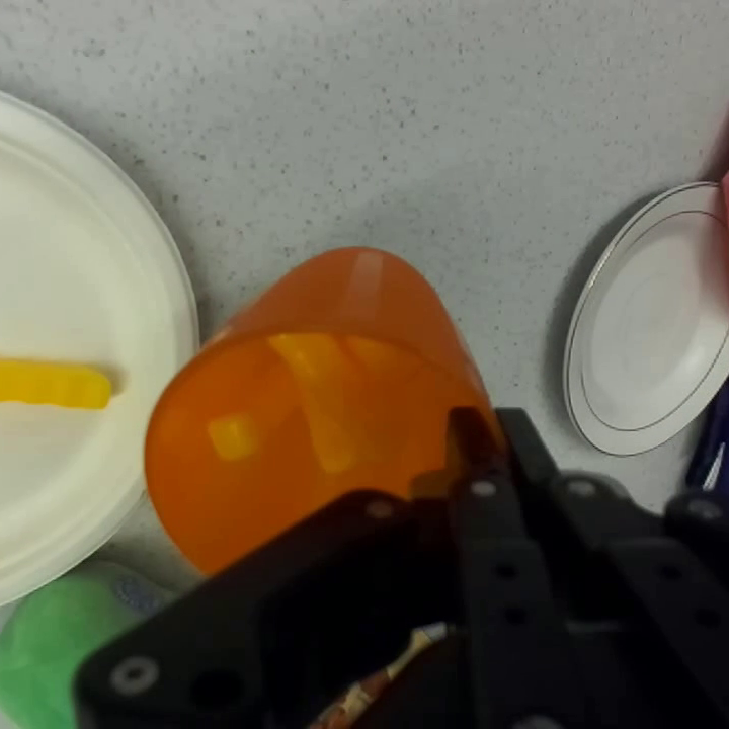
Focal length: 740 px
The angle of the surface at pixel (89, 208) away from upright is 52 deg.
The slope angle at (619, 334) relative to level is 3 deg.
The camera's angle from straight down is 39 deg.
